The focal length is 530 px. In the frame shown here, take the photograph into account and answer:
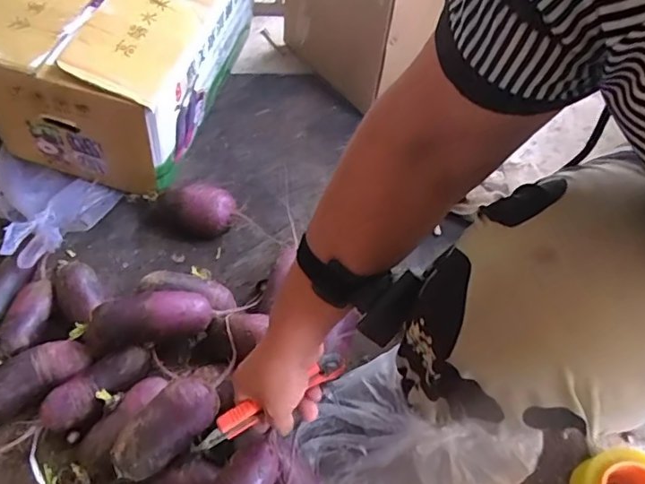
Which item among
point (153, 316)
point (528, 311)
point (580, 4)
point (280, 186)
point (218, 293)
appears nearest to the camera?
point (580, 4)

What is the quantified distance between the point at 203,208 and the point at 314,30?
51.3 cm

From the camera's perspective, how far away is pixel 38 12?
70.3 cm

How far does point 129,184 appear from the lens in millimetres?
854

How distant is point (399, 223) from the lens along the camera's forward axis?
0.41 metres

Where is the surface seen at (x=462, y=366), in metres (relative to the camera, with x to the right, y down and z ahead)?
(0.082, 0.073, 0.315)

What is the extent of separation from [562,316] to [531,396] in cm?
5.9

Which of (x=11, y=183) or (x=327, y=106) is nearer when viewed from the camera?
(x=11, y=183)

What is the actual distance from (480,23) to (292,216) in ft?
1.95

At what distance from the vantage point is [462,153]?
36.9 centimetres

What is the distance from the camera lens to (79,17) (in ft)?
2.33

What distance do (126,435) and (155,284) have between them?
0.21 metres

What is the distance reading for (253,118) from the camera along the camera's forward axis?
38.95 inches

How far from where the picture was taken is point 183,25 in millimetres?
762

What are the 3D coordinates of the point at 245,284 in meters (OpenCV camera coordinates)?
(-0.118, 0.065, 0.797)

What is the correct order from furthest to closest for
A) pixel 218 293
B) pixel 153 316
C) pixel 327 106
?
pixel 327 106 > pixel 218 293 > pixel 153 316

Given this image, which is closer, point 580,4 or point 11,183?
point 580,4

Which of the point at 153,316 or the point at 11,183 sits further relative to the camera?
the point at 11,183

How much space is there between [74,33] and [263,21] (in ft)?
1.70

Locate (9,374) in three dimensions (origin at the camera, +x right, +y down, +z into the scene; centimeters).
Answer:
(-38.2, 16.1, 61.9)

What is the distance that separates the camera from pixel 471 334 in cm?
29.5

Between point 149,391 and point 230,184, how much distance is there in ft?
1.31

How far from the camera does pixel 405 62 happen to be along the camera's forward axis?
906 mm
